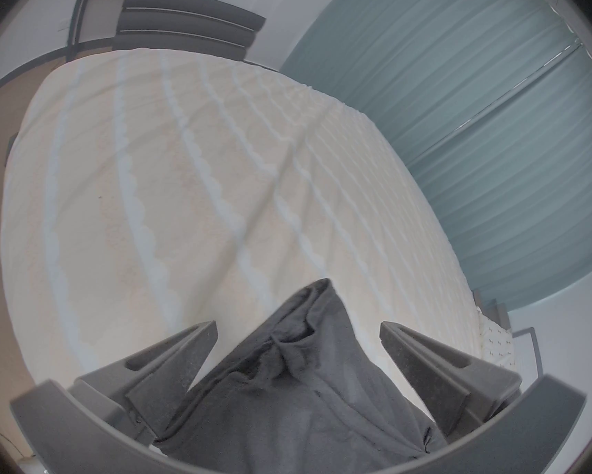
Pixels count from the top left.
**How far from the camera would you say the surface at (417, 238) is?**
Depth: 48.3 centimetres.

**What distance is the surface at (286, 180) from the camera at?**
It's about 22.9 centimetres away.

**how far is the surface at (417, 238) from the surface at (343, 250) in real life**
Roughly 38.7 centimetres in a straight line.

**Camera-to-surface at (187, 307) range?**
The surface at (187, 307) sits about 11.2 centimetres away.

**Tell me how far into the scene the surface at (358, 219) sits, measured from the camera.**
The camera is 30.6 centimetres from the surface at (358, 219).

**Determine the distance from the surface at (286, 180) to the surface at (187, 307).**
18.3 centimetres

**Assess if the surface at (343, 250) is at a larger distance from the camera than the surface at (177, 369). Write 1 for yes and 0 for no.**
1

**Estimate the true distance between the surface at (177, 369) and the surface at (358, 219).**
The distance is about 31.0 centimetres.

